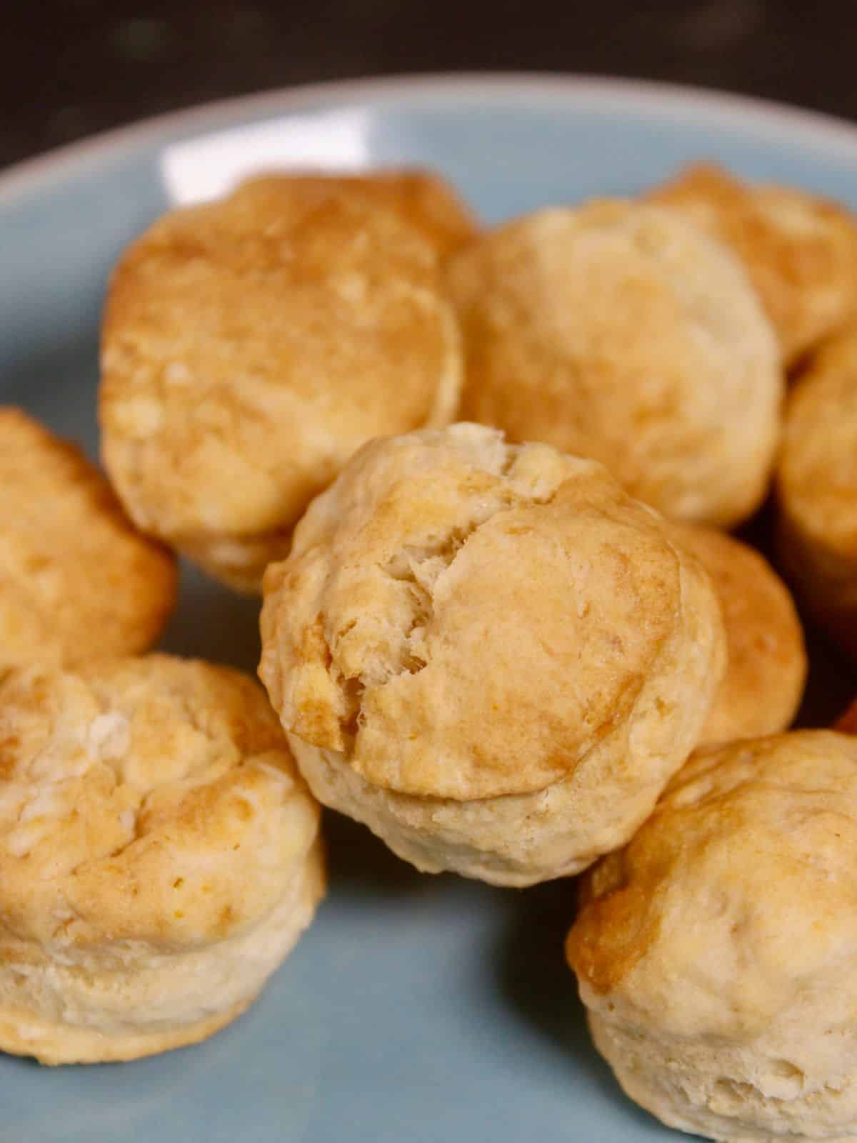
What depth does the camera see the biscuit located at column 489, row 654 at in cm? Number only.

21.0

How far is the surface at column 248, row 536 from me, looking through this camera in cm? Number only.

25.0

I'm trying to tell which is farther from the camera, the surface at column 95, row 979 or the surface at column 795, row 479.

surface at column 795, row 479

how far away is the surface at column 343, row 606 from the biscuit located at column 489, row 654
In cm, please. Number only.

1.8

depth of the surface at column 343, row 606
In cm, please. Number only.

21.6

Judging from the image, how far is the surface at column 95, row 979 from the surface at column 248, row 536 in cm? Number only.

6.0

